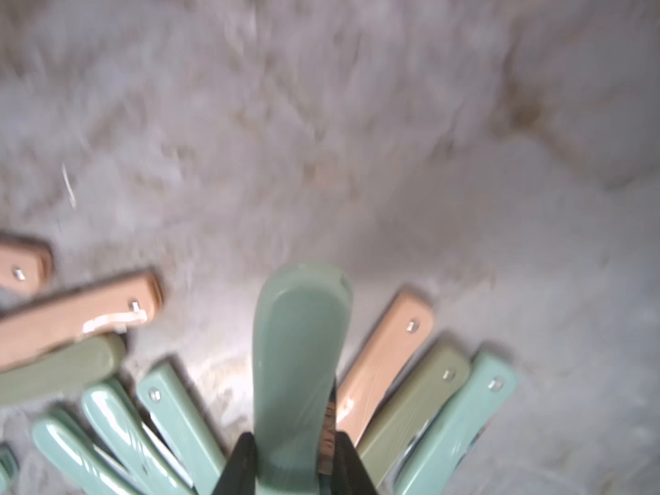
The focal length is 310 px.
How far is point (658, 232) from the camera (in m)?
0.146
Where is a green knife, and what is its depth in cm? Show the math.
Pixel: (440, 374)
Edge pixels: (391, 397), (426, 426)
Size in pixels = √((426 - 391)² + (426 - 397)²) = 45 px
Physical size ≈ 2.2 cm
Distance from the camera = focal length × physical size / size in pixels = 310 × 2.2 / 45 = 15.2 cm
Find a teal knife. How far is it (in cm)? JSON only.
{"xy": [302, 313], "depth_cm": 6.9}
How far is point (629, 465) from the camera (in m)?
0.169
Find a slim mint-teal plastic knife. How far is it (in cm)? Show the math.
Pixel: (449, 436)
Edge pixels: (431, 424), (468, 449)
Size in pixels = √((468 - 431)² + (449 - 424)²) = 45 px
Physical size ≈ 2.2 cm
Distance from the camera = focal length × physical size / size in pixels = 310 × 2.2 / 45 = 15.2 cm
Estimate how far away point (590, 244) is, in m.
0.148
